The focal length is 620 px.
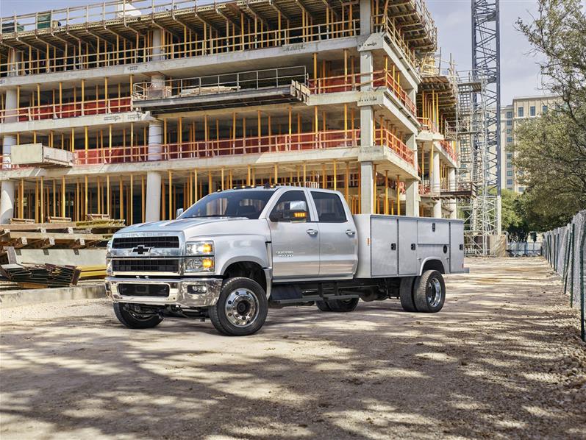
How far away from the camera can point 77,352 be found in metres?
8.05

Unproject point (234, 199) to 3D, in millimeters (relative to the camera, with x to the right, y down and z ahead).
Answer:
(-976, -336, 10243)

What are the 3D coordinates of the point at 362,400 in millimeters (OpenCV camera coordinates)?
(632, 1633, 5586)

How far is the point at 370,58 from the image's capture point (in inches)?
1313

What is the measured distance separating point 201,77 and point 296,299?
30500mm

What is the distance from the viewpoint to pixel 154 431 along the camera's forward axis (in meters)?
4.70

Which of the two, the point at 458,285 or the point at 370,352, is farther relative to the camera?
the point at 458,285

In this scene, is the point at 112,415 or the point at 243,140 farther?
the point at 243,140

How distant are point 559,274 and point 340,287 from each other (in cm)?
1662

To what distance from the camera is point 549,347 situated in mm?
8365

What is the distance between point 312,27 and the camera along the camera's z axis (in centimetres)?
3547

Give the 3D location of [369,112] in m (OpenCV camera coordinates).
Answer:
(4.10, -5.73, 33.09)

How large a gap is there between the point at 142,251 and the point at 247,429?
4.99m

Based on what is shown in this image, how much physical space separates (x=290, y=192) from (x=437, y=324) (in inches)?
136

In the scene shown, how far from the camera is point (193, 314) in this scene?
30.0 feet

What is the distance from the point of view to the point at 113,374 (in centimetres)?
665

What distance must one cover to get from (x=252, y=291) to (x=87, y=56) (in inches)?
1430

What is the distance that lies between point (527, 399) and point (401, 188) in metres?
38.8

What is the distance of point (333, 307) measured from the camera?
12992 millimetres

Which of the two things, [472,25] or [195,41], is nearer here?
[195,41]

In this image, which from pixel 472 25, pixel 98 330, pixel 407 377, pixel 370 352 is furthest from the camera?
pixel 472 25

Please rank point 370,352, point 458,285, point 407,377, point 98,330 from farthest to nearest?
point 458,285, point 98,330, point 370,352, point 407,377

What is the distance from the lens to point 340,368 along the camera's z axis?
22.9 ft
